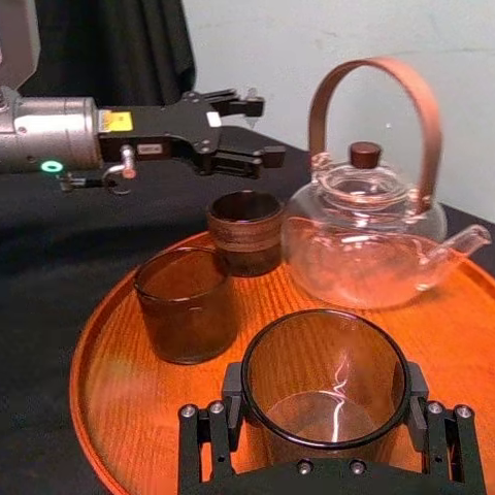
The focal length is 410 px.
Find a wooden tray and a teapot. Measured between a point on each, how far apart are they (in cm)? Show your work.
Wooden tray: pixel (472, 340), depth ≈ 31.0 cm
Teapot: pixel (364, 244), depth ≈ 31.3 cm
Gap across the image ≈ 11.1 cm
Depth gap = 31.3 - 31.0 = 0.3 cm
Straight-line distance = sqrt(gap across the image^2 + depth gap^2) = sqrt(11.1^2 + 0.3^2) = 11.1 cm
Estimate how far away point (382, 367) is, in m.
0.182
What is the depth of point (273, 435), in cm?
15.0
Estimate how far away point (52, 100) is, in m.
0.313
